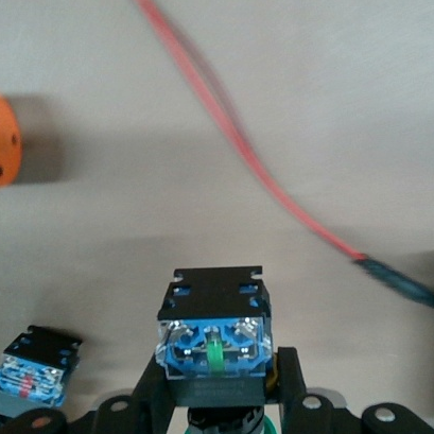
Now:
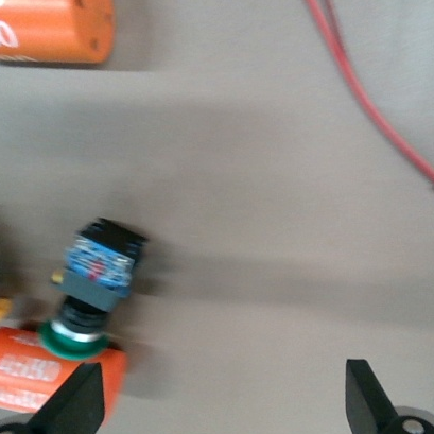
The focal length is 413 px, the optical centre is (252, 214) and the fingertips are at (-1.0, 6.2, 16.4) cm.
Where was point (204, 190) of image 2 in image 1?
[132, 287]
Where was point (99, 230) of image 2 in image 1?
[27, 343]
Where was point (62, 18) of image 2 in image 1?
out of view
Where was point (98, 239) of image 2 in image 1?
[25, 355]
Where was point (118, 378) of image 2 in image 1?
out of view
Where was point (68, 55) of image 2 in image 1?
out of view
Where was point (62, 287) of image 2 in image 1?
out of view
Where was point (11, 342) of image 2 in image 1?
out of view
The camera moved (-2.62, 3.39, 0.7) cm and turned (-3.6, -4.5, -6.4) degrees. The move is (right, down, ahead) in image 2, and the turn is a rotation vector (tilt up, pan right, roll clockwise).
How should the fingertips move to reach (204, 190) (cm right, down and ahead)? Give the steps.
Same point in image 1: (132, 287)
Lens distortion: small
Without the rotation = (132, 287) rotated by (3.6, 4.5, 6.4) degrees = (162, 248)
Parallax in y = 248 - 190 = 58 px
Pixels from centre = 248 - 214 = 34 px
Depth = (focal length × move down - pixels from centre × move ahead) / parallax = (413 × 3.39 - 34 × 0.7) / 58 = (1400.07 - 23.8) / 58 = 1376.27 / 58 = 23.7 cm
Right of the camera = (x - centre x) × depth / focal length = (204 - 252) × 23.7 / 413 = -2.8 cm
Down from the camera = (y - centre y) × depth / focal length = (190 - 214) × 23.7 / 413 = -1.4 cm
From the fingertips = (right, down, depth) - fingertips = (-2.8, -1.4, 23.7) - (-1.0, 6.2, 16.4) = (-1.8, -7.6, 7.3) cm
Between the fingers? no
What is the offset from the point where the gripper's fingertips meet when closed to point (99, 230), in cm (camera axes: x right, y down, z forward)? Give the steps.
Same point in image 1: (27, 343)
Lens distortion: small
Without the rotation = (27, 343) rotated by (3.6, 4.5, 6.4) degrees = (60, 288)
Parallax in y = 288 - 230 = 58 px
Pixels from centre = 288 - 214 = 74 px
Depth = (focal length × move down - pixels from centre × move ahead) / parallax = (413 × 3.39 - 74 × 0.7) / 58 = (1400.07 - 51.8) / 58 = 1348.27 / 58 = 23.2 cm
Right of the camera = (x - centre x) × depth / focal length = (99 - 252) × 23.2 / 413 = -8.6 cm
Down from the camera = (y - centre y) × depth / focal length = (230 - 214) × 23.2 / 413 = 0.9 cm
From the fingertips = (right, down, depth) - fingertips = (-8.6, 0.9, 23.2) - (-1.0, 6.2, 16.4) = (-7.6, -5.3, 6.8) cm
Between the fingers? no
